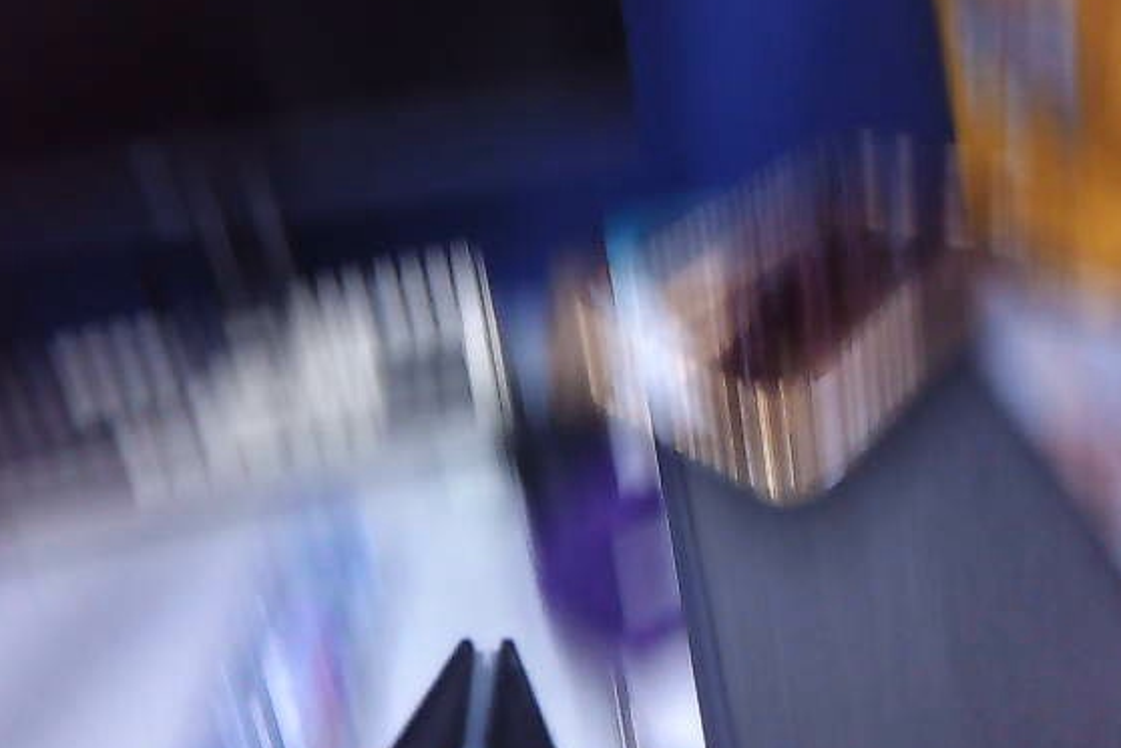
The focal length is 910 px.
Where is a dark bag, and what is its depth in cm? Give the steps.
Pixel: (921, 614)
Endpoints: (691, 626), (1110, 560)
Size in pixels = √((1110 - 691)² + (626 - 560)²) = 424 px
Actual size ≈ 15.6 cm
Depth = focal length × actual size / size in pixels = 910 × 15.6 / 424 = 33.5 cm
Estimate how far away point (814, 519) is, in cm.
39.3
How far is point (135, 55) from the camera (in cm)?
56.9
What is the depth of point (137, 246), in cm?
75.3
